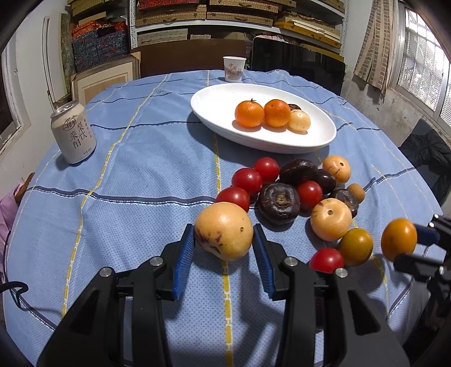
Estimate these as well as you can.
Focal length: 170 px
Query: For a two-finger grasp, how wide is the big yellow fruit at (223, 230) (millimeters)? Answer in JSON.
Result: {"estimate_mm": 39}
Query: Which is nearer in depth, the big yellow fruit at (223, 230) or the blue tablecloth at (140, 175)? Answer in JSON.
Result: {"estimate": "big yellow fruit"}
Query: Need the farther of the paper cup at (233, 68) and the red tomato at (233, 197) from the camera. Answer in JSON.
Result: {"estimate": "paper cup"}
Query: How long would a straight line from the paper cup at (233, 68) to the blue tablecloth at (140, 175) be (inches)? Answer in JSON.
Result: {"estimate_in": 17.6}
